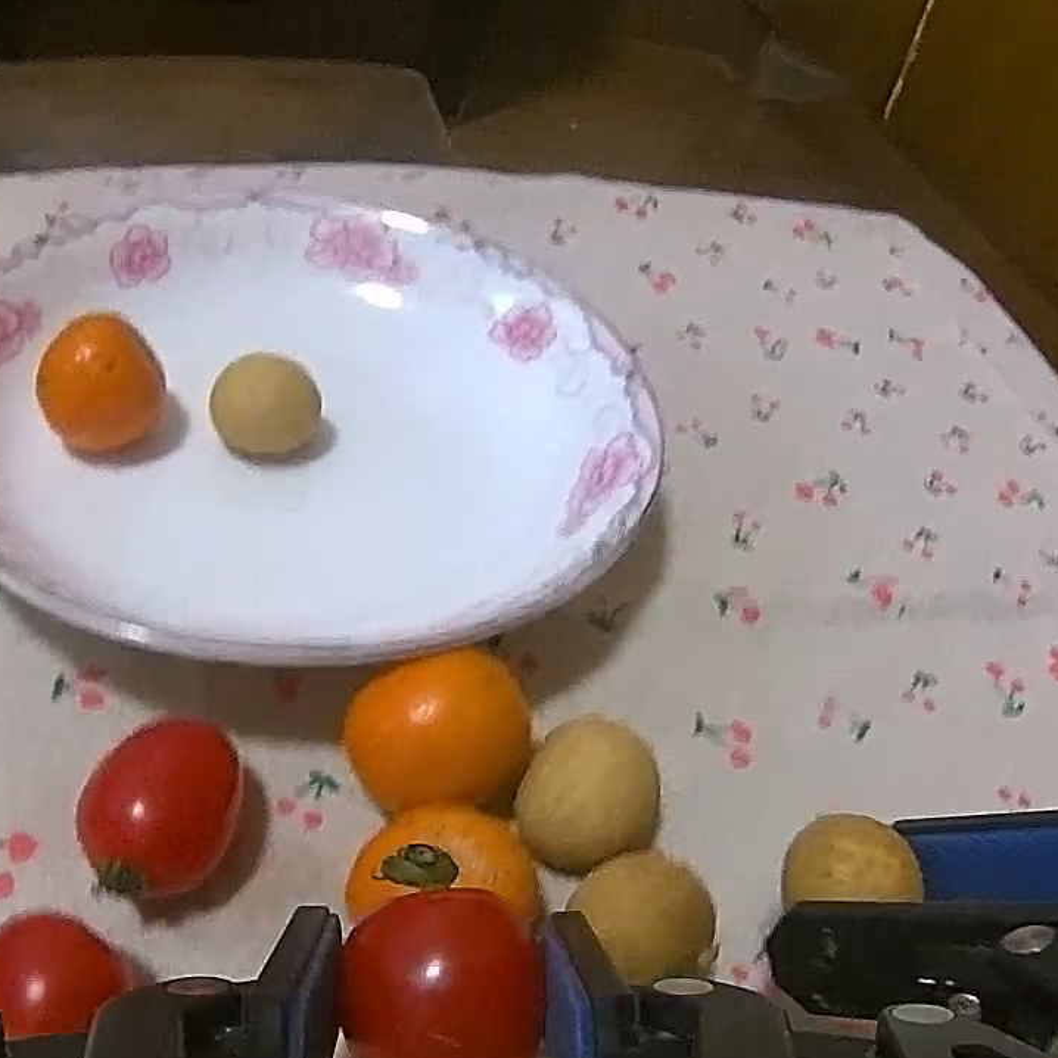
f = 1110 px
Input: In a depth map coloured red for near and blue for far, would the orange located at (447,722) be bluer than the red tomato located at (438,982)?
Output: yes
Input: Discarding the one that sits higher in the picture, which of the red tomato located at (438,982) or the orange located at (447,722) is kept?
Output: the red tomato
